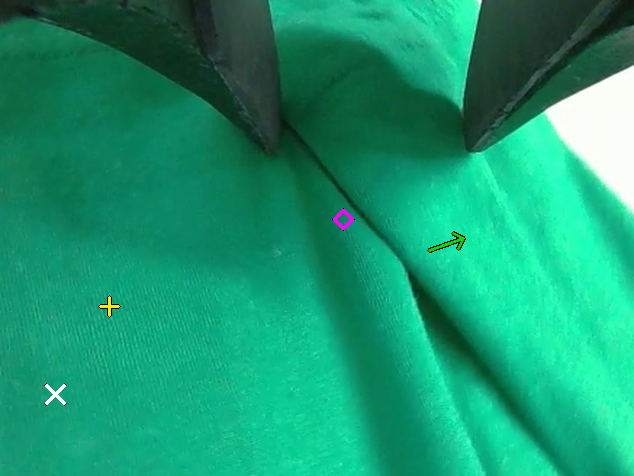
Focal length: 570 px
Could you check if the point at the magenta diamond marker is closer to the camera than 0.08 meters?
No
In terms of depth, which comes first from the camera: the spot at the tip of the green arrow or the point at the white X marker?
The point at the white X marker
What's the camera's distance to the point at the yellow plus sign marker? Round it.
Approximately 0.11 meters
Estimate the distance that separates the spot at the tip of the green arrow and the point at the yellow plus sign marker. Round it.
Approximately 0.08 meters
